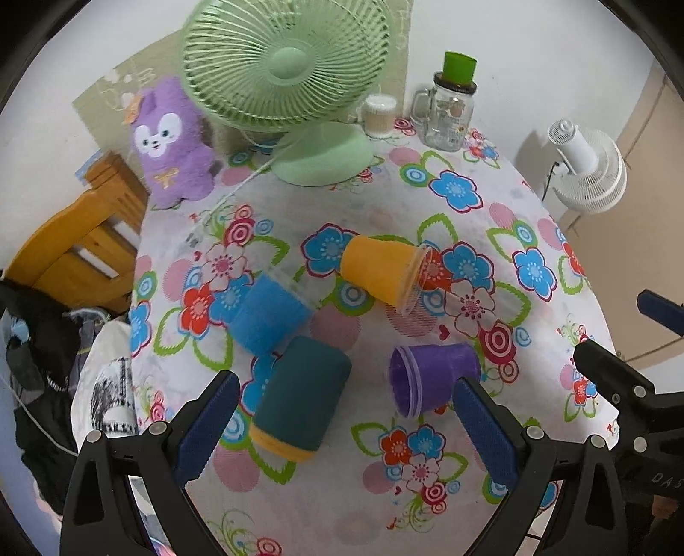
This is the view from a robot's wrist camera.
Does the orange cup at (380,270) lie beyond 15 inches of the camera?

No

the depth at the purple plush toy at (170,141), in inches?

The depth is 11.0 inches.

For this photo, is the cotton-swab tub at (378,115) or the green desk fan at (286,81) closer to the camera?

The green desk fan.

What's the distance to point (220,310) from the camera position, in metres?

It's 0.303 metres away.

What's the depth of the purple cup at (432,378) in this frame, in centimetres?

The camera is 19.8 centimetres from the purple cup at (432,378).

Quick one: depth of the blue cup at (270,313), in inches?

Its depth is about 9.3 inches.

